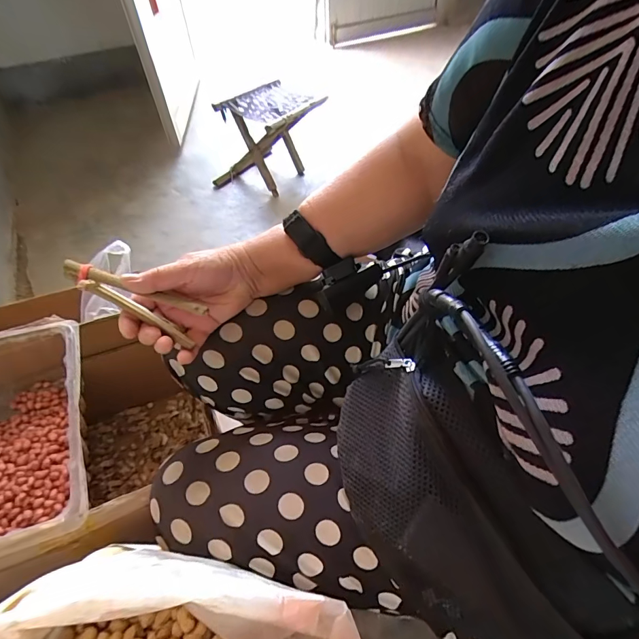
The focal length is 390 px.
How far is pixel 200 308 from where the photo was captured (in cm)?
37.5

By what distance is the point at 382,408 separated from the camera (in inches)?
12.46

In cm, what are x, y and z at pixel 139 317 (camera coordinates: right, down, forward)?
(-17.4, -0.2, 38.1)

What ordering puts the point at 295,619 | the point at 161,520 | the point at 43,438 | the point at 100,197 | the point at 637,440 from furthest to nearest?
the point at 100,197 → the point at 43,438 → the point at 161,520 → the point at 295,619 → the point at 637,440

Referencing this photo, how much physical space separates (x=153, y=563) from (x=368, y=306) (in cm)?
30.6

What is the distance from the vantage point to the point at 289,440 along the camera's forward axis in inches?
15.86

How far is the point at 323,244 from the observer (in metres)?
0.393

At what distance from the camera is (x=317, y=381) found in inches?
17.76

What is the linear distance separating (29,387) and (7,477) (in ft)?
0.562

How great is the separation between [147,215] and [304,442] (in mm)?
1250

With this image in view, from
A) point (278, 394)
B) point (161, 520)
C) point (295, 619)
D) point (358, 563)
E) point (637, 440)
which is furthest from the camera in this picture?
point (278, 394)

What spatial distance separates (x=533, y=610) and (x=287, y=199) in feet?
4.510

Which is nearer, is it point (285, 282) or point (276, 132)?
point (285, 282)

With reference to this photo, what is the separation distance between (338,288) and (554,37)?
255mm

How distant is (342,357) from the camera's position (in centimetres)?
44.4

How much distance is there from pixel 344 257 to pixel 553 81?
232mm

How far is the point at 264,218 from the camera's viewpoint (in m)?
1.367

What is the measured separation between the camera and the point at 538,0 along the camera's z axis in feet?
0.679

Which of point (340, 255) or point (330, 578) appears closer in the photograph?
point (330, 578)

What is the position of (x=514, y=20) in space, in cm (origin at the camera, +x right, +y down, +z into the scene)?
(10.8, -16.7, 22.2)

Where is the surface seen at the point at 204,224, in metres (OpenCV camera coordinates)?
(-0.387, -0.320, 1.334)

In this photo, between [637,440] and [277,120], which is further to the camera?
[277,120]

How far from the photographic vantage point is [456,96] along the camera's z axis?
0.924 ft
